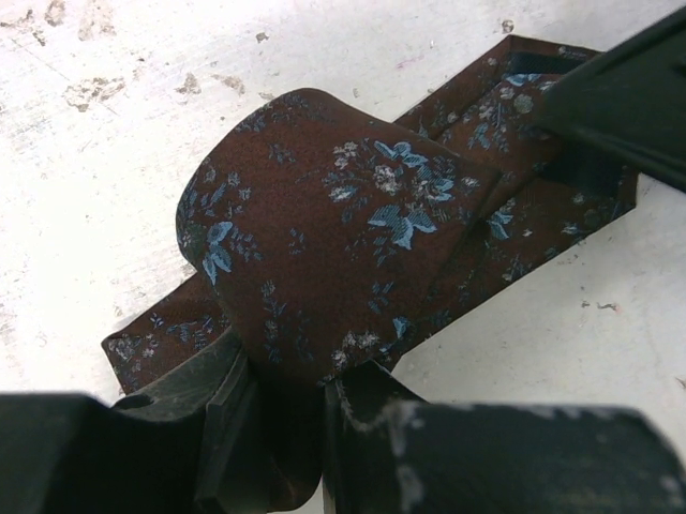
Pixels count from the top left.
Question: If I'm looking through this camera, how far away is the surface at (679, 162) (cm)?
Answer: Roughly 11.0 cm from the viewpoint.

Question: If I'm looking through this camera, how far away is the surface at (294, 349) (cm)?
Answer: Roughly 8.9 cm from the viewpoint.

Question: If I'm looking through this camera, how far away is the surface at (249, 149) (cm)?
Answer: Roughly 9.9 cm from the viewpoint.

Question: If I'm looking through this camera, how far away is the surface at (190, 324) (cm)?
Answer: Roughly 15.7 cm from the viewpoint.

